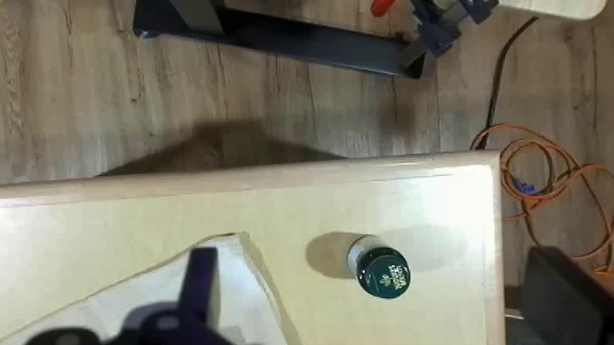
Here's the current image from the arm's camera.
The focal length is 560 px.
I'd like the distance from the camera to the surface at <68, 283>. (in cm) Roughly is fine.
60 cm.

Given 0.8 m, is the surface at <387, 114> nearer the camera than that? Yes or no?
No.

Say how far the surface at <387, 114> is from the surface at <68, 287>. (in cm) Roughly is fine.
98 cm.

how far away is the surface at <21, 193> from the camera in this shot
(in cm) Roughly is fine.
60 cm.

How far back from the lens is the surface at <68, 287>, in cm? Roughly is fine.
60 cm.

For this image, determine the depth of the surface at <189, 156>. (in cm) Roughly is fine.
141 cm.

